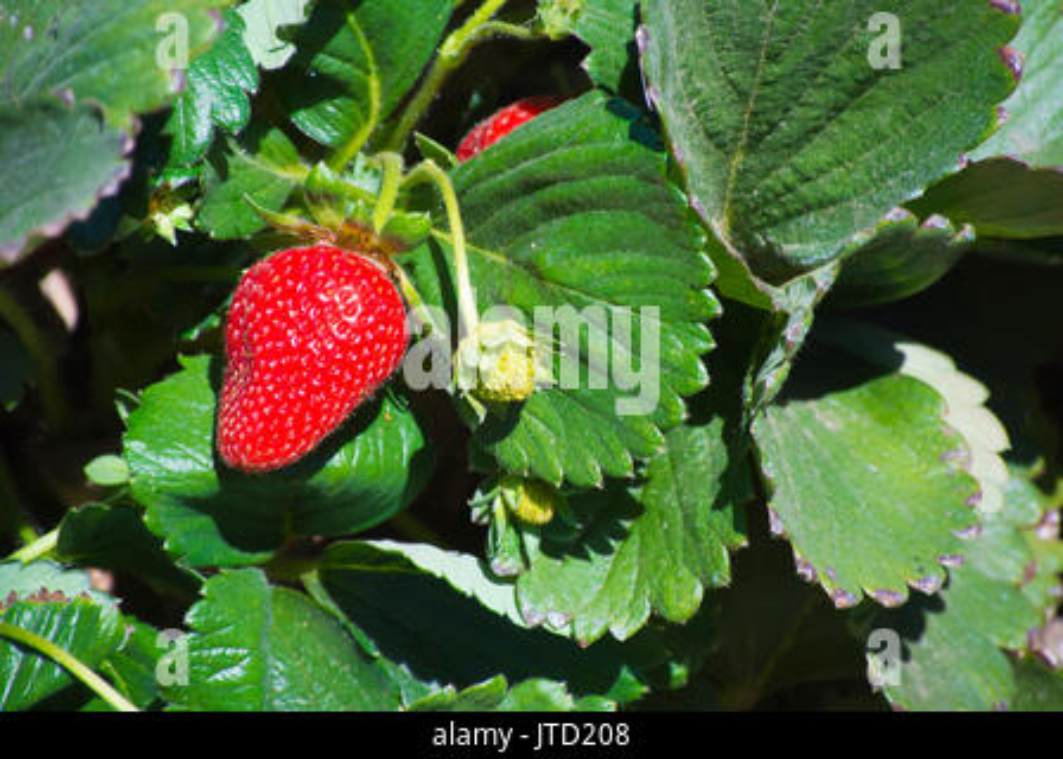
How far is the red ripe strawberry located at (304, 352) from me, looking through this camera? A rough figure will do. 307 millimetres.
Any idea how far the red ripe strawberry located at (304, 352) is from the green leaf located at (592, 278)? A rough figure will do. 50 millimetres.
What depth does the camera see the green leaf located at (592, 278) at? A rough figure will do. 319 millimetres.
